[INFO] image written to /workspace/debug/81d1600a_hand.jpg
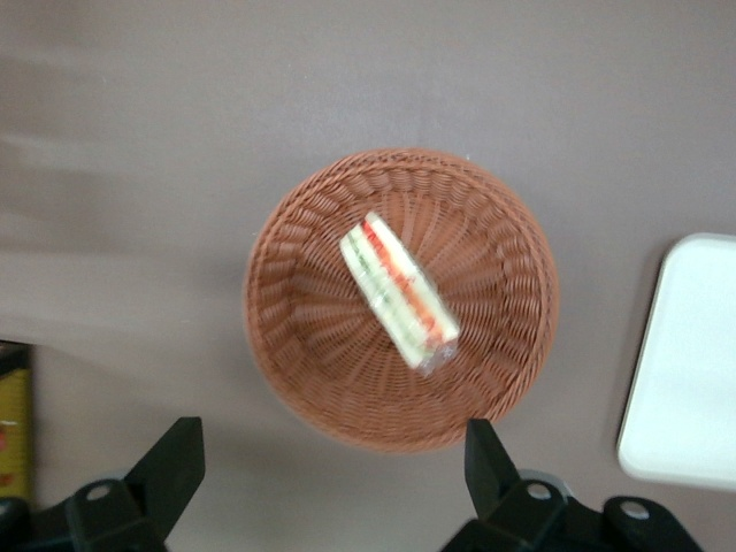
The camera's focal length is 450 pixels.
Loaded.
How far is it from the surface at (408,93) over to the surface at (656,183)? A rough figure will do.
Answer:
around 0.26 m
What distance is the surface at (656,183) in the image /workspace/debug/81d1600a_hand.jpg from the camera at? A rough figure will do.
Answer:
around 0.44 m
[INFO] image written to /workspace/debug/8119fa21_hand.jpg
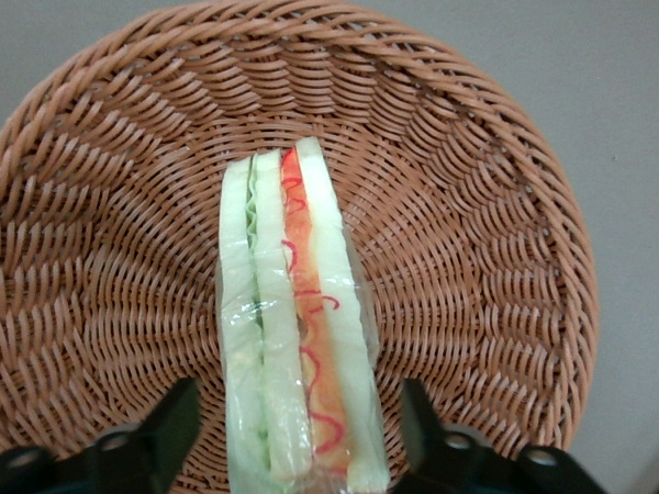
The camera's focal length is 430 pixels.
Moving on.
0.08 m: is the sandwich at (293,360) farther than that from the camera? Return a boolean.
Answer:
true
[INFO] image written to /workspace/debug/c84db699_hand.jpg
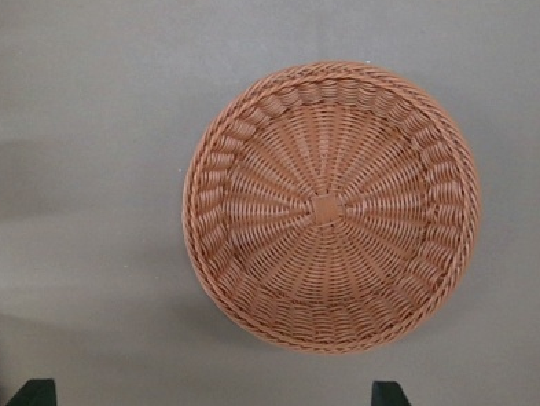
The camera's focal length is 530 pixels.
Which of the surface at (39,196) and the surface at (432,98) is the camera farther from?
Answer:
the surface at (39,196)
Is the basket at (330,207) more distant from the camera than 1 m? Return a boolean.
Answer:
false
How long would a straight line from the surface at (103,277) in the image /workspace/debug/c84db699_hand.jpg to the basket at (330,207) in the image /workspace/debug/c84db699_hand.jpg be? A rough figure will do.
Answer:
around 0.27 m
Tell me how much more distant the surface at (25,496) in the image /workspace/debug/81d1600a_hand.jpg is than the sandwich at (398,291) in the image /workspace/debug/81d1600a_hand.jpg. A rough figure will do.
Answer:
around 0.15 m
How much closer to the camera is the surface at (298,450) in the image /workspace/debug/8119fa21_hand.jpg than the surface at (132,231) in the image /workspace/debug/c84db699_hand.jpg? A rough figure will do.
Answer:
0.46 m
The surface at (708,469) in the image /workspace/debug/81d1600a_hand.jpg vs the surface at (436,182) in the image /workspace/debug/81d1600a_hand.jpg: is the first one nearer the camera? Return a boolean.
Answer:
false
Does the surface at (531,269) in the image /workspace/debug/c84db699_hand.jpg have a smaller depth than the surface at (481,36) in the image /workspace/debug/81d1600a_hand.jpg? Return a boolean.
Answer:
false
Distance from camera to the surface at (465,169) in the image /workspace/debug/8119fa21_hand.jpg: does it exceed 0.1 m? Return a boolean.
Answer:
true
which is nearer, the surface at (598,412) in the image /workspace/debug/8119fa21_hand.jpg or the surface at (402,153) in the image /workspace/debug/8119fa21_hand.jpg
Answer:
the surface at (402,153) in the image /workspace/debug/8119fa21_hand.jpg
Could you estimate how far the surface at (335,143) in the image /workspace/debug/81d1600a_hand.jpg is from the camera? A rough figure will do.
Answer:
around 0.44 m
